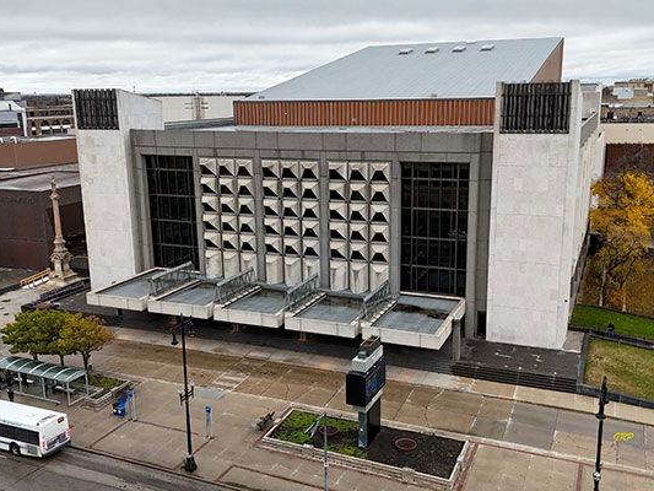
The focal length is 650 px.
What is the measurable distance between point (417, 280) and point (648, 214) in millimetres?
23501

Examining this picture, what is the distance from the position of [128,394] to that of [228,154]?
761 inches

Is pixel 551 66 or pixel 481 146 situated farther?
pixel 551 66

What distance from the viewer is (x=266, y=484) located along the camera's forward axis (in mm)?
28237

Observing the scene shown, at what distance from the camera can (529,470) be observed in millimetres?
28673

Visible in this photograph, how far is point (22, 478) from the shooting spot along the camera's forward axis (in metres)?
29.2

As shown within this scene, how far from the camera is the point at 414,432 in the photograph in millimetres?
31887

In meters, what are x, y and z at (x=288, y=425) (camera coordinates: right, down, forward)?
(-1.92, 9.08, 32.87)

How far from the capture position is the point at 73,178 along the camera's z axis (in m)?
72.3

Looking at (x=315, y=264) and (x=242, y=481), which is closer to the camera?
(x=242, y=481)

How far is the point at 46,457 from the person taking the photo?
101ft

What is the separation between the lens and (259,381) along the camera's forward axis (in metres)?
38.8

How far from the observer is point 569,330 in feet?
144

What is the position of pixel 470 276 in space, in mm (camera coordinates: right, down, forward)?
(9437, 2056, 42637)

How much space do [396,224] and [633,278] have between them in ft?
102

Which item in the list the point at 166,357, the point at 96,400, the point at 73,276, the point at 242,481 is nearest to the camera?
the point at 242,481

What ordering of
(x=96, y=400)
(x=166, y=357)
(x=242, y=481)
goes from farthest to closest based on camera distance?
(x=166, y=357) > (x=96, y=400) > (x=242, y=481)

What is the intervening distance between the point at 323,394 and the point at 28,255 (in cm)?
4137

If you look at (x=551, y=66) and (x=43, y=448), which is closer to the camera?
(x=43, y=448)

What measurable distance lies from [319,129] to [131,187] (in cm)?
1550

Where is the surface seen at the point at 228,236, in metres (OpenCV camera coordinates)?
(-7.25, -0.68, 48.16)

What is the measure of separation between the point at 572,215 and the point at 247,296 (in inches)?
870

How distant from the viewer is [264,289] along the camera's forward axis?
46.7 m
